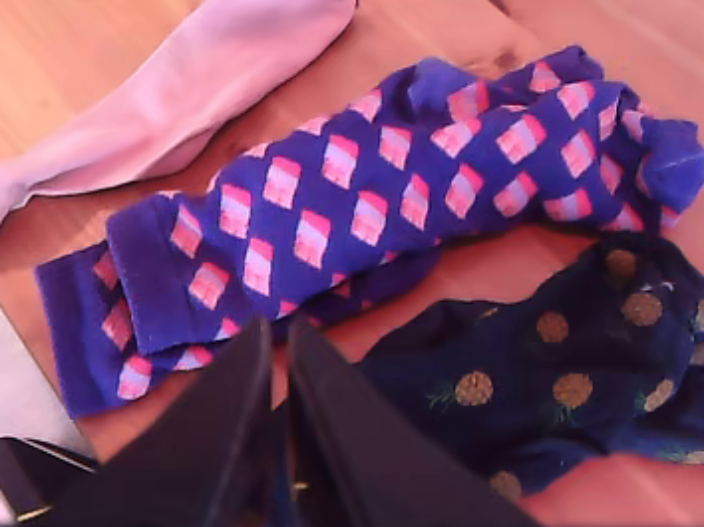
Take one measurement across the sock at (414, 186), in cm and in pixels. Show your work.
Actual size ~ 29.6 cm
Opposite edges: (45, 306), (645, 112)
Apparent size = sqrt((645 - 45)**2 + (306 - 112)**2) = 631 px
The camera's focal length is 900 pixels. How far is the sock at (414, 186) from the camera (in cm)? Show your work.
Depth = focal length * actual size / apparent size = 900 * 29.6 / 631 = 42.2 cm
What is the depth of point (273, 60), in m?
0.494
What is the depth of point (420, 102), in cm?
42.5
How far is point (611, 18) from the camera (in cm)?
51.6
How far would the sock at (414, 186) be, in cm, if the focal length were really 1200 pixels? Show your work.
Depth = focal length * actual size / apparent size = 1200 * 29.6 / 631 = 56.3 cm
